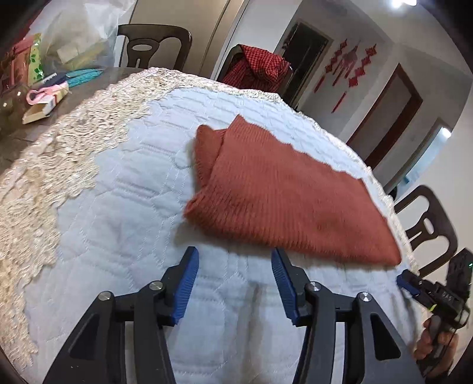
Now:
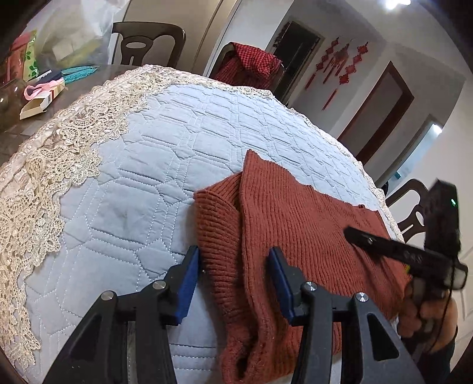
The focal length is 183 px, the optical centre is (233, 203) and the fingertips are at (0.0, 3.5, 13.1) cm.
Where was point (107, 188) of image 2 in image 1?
[103, 200]
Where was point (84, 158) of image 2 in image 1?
[82, 167]
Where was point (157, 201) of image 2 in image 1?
[151, 214]
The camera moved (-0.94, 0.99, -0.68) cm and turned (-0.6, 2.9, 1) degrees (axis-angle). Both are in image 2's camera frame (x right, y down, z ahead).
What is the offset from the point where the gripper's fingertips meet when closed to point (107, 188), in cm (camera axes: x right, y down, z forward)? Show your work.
Match in image 1: (103, 200)
Lens distortion: too large to triangulate
Depth by eye ~ 12.0 cm
Right of the camera ~ -10.0 cm
Down from the camera ~ -1.2 cm
Offset = (right, down, depth) - fingertips = (-10.0, -1.2, 12.0) - (0.0, 3.5, 13.1) = (-10.0, -4.7, -1.1) cm
Between the fingers? no
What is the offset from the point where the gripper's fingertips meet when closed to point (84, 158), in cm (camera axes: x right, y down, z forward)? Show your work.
Match in image 1: (82, 167)
Lens distortion: too large to triangulate
Depth by eye ~ 12.7 cm
Right of the camera ~ -14.1 cm
Down from the camera ~ -4.3 cm
Offset = (right, down, depth) - fingertips = (-14.1, -4.3, 12.7) - (0.0, 3.5, 13.1) = (-14.1, -7.8, -0.4) cm
Between the fingers? no
